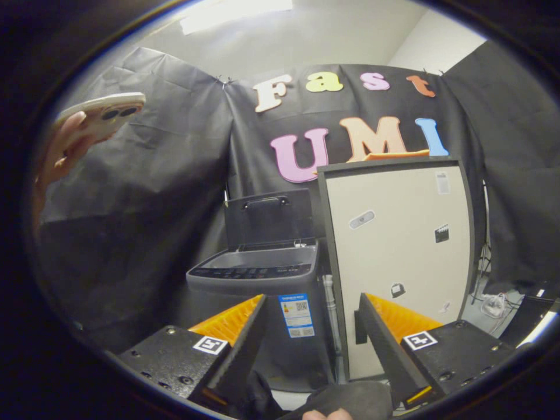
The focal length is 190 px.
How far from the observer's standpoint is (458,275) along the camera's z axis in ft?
0.91

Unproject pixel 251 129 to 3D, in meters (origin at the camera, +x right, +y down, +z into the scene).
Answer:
(-0.175, -0.498, 0.956)

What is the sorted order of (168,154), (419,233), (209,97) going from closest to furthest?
1. (419,233)
2. (168,154)
3. (209,97)

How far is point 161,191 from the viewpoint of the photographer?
55.9 cm

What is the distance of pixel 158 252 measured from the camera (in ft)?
1.83

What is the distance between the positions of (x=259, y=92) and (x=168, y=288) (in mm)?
1220

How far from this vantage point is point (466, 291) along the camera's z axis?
26.5cm

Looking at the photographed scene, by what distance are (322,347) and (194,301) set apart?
1.171 ft

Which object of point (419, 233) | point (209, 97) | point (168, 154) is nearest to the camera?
point (419, 233)

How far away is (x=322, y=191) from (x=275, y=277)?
22.4cm

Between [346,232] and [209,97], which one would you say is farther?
[209,97]

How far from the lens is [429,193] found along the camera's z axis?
30.6cm

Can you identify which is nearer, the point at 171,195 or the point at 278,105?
the point at 171,195

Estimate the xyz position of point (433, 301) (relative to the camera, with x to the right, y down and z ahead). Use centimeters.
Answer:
(35.3, 25.4, 29.2)

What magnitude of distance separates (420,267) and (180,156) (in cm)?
84.7

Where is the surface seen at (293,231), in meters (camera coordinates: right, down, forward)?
(0.045, 0.085, 0.667)

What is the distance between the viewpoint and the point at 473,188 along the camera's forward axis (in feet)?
2.12

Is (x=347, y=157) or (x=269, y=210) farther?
(x=347, y=157)

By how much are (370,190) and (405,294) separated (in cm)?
27.7

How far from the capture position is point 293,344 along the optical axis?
35.7cm

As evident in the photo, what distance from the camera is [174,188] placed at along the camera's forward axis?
616 millimetres

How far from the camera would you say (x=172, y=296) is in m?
0.58

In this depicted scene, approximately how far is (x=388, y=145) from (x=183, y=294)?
3.875 ft
